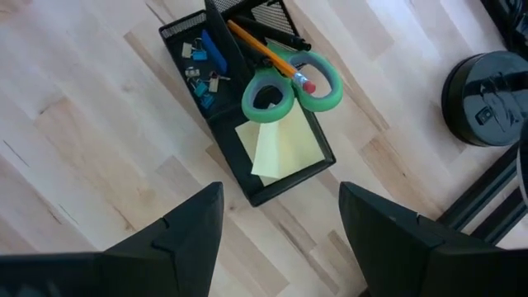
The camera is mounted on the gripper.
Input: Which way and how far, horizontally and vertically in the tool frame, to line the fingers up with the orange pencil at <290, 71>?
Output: right 0.9 cm and up 3.9 cm
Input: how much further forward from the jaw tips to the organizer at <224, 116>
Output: 19.9 cm
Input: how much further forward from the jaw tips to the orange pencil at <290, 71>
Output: 10.1 cm
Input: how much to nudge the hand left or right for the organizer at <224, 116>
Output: left 5.4 cm
